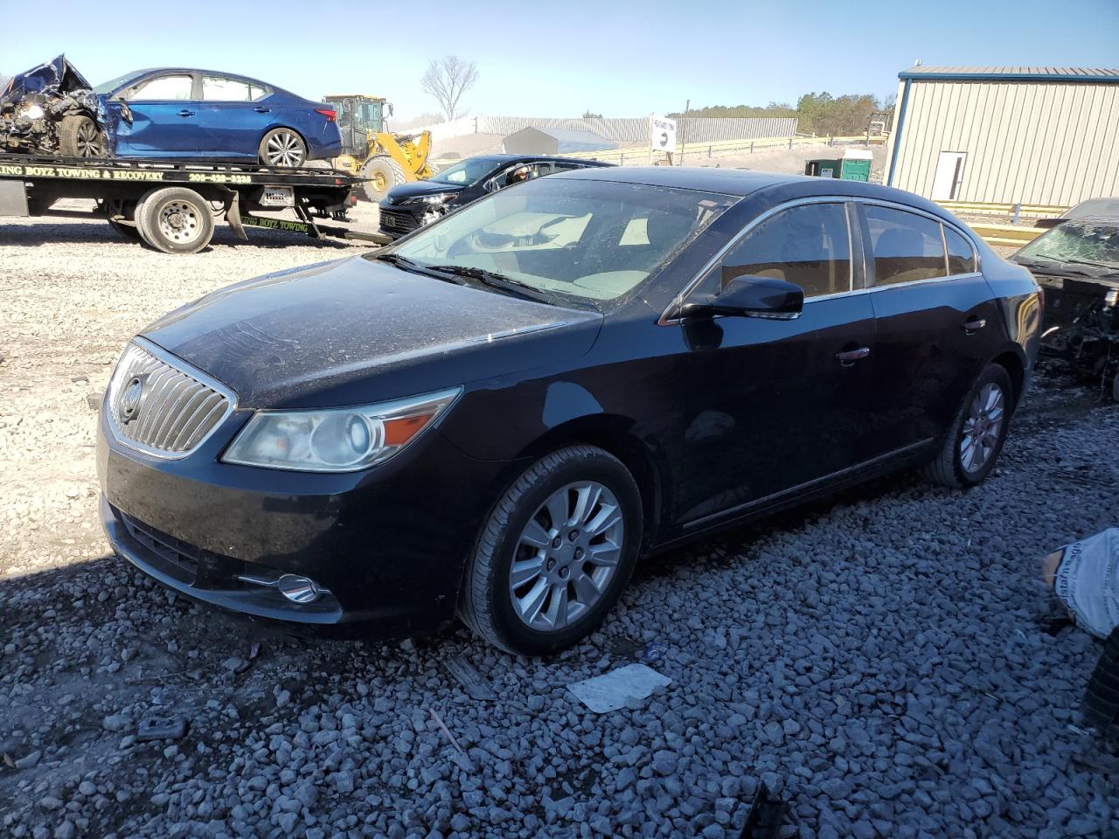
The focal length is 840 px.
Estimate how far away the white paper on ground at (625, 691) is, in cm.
302.0
